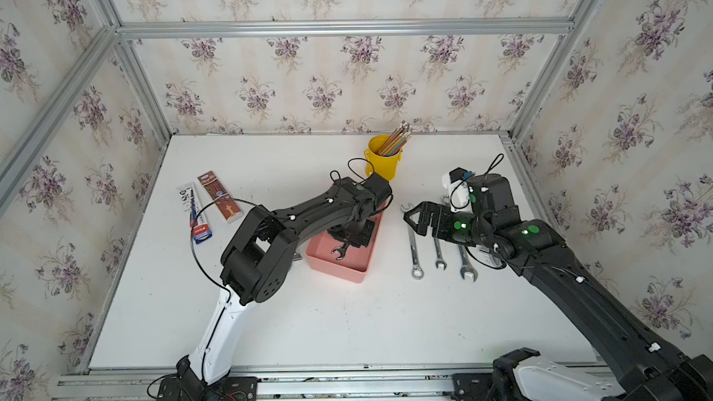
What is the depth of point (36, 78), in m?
0.722
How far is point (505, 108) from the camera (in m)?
1.209
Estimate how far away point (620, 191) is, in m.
0.861
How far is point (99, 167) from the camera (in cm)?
92.4
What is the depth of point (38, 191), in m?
0.731
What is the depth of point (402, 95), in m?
1.169
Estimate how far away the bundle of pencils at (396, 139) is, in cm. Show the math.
Actual size ≈ 11.3 cm
Opposite edges: (386, 156), (407, 122)
Apparent size = √((407 − 386)² + (156 − 122)²) = 40 px
Focal length ≈ 370 px
Distance = focal length × actual size ÷ apparent size = 370 × 11.3 ÷ 40 = 104.5 cm
